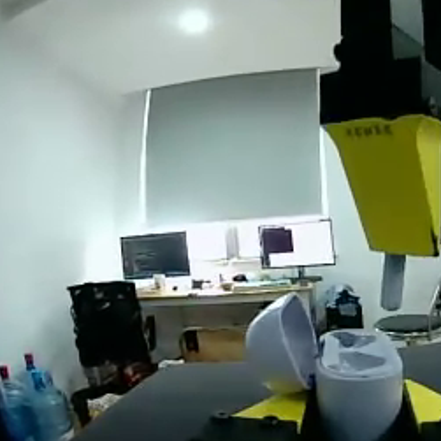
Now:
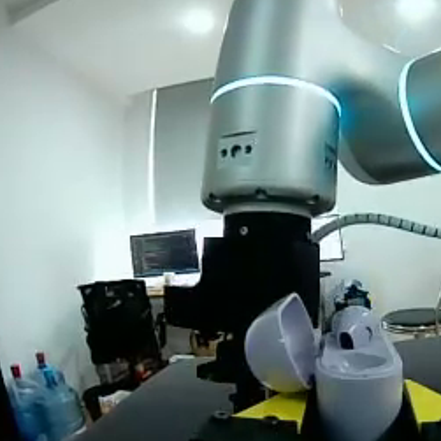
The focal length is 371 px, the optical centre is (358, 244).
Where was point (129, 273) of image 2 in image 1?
[119, 275]
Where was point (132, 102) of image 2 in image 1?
[126, 102]
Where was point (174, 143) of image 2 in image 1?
[166, 144]
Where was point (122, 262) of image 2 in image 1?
[112, 264]
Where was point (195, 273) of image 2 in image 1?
[186, 275]
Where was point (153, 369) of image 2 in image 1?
[143, 373]
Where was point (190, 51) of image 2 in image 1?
[185, 51]
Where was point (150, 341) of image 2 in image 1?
[139, 344]
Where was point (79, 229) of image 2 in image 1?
[70, 229]
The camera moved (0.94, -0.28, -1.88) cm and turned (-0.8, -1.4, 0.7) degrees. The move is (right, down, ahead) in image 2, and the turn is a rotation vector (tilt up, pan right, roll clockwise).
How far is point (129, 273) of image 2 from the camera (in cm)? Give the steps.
Match in image 1: (119, 275)
Lens distortion: too large to triangulate
Depth ~ 283.9 cm
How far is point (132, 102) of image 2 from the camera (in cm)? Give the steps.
Match in image 1: (126, 102)
Lens distortion: too large to triangulate
Depth ~ 284.9 cm
